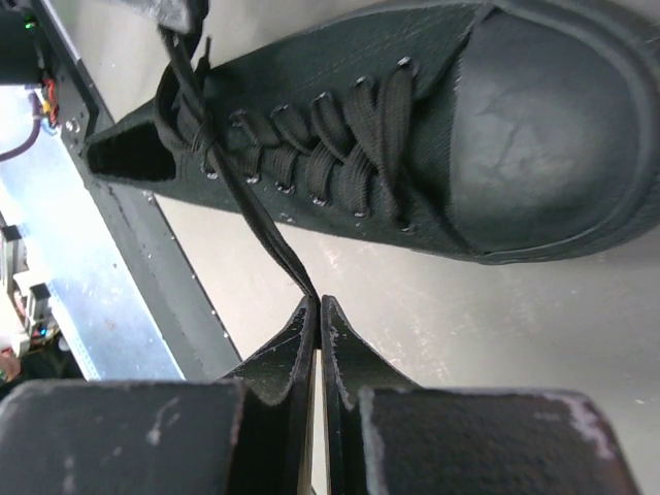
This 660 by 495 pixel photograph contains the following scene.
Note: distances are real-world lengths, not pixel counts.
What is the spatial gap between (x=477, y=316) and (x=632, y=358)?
0.182 ft

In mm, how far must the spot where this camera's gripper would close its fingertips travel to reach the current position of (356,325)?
84

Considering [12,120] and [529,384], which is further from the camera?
[12,120]

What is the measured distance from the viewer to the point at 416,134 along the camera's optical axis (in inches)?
4.76

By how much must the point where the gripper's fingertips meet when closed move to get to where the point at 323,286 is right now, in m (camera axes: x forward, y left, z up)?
(0.088, 0.000, 0.000)

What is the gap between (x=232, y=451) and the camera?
3.1cm

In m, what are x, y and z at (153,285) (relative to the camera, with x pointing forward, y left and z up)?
(0.391, 0.172, -0.033)

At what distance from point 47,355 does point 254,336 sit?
35.11 inches

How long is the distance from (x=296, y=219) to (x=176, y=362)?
318mm

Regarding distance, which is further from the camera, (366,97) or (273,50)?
(273,50)

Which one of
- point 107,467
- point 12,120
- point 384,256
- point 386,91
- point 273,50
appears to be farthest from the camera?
point 12,120

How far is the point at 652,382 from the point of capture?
139 mm

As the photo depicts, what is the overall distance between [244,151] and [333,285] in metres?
0.098

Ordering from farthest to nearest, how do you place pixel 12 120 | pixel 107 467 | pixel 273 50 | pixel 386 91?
1. pixel 12 120
2. pixel 273 50
3. pixel 386 91
4. pixel 107 467

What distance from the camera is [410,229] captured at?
133 millimetres

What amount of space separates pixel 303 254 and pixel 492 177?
0.140 meters

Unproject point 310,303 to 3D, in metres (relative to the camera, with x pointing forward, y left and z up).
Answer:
(0.134, 0.006, -0.017)

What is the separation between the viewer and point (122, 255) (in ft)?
1.384

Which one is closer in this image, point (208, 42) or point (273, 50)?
point (273, 50)

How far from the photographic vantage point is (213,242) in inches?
11.91

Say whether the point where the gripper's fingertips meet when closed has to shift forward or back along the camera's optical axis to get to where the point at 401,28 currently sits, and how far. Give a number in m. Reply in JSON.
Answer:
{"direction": "back", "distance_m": 0.025}

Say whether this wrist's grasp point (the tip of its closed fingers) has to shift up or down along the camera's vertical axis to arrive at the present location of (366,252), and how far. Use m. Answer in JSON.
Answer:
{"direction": "up", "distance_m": 0.020}

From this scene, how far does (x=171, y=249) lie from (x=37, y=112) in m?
0.271

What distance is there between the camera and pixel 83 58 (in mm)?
350

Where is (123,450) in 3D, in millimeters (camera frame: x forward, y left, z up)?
(31, 16, -16)

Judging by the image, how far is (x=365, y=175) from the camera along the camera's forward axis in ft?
0.424

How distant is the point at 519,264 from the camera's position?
15.6 centimetres
